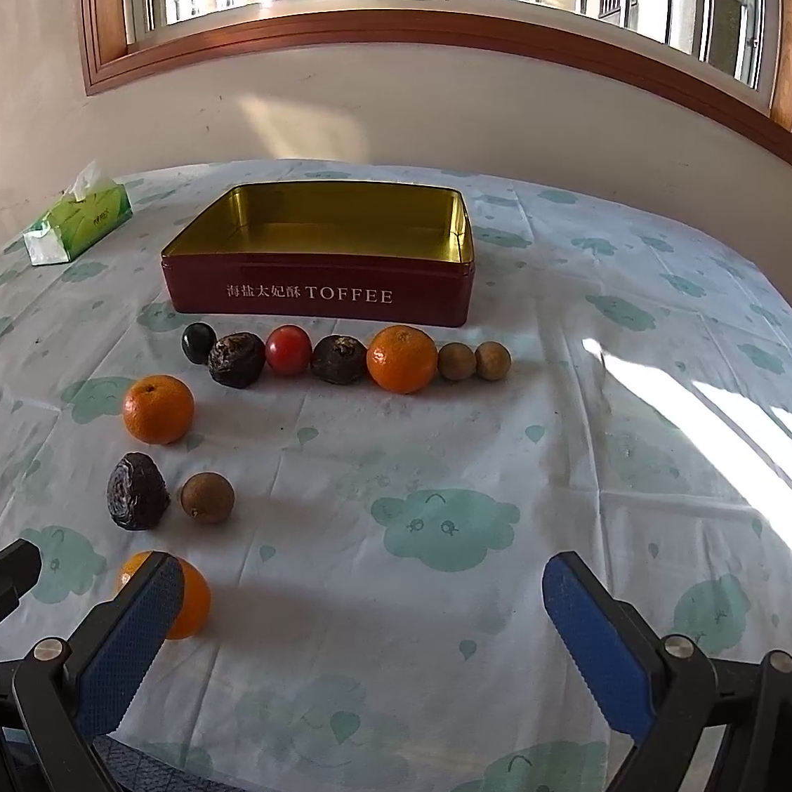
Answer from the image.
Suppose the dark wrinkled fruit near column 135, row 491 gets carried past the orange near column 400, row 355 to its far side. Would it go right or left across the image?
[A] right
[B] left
[A]

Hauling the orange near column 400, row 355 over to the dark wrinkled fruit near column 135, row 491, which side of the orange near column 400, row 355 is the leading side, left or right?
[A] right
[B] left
[B]

